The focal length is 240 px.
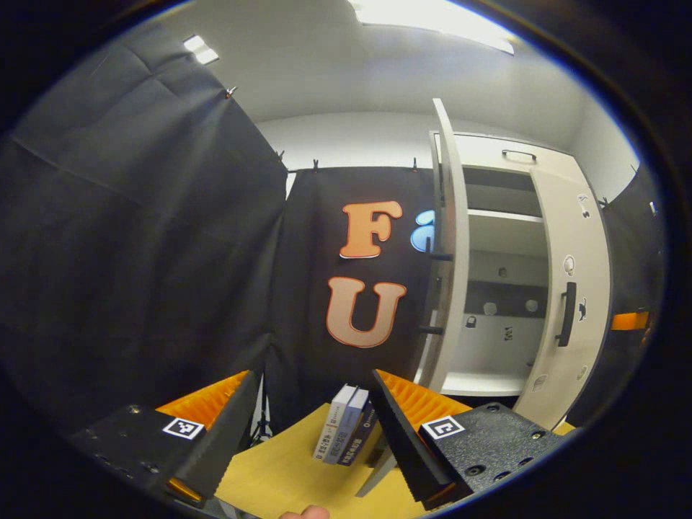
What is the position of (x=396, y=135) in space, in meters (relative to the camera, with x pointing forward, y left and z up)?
(1.522, -0.426, 1.077)

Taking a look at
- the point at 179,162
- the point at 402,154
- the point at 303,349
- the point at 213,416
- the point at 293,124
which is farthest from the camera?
the point at 293,124

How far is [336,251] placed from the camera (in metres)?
1.03

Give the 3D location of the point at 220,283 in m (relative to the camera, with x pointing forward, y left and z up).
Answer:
(0.644, 0.391, -0.087)

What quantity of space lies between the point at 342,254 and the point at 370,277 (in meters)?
0.17

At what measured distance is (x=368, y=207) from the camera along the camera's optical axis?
104.9 centimetres

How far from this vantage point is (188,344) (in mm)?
489

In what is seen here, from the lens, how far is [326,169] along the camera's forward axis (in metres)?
1.18

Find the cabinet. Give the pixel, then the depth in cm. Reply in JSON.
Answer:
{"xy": [500, 238], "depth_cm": 58.9}

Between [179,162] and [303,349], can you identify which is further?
[303,349]

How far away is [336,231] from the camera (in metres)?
1.06

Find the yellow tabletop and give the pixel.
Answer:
(280, 476)

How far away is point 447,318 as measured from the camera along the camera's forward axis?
0.716 feet

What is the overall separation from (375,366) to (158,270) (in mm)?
877

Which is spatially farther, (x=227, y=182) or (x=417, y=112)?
(x=417, y=112)

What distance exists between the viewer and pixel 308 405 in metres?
0.90

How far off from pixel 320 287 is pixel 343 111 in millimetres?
1909

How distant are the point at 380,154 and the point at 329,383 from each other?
5.417ft

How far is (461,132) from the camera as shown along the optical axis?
0.57 meters
